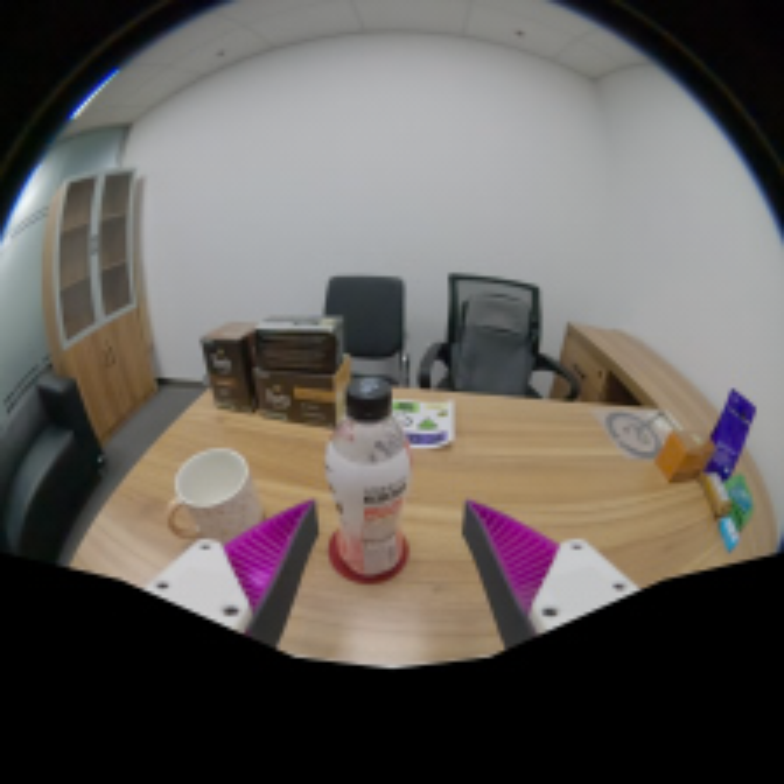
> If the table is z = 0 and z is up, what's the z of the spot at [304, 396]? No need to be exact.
about 6 centimeters
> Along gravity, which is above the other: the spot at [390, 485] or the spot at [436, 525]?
the spot at [390, 485]
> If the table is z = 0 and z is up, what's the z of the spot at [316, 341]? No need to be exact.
about 15 centimeters
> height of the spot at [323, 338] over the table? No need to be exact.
about 15 centimeters
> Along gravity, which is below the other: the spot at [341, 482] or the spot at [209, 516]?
the spot at [209, 516]
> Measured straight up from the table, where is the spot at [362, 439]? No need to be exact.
about 19 centimeters
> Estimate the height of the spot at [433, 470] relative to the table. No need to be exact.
about 0 centimeters
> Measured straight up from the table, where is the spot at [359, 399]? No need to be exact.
about 22 centimeters
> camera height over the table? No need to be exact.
about 31 centimeters
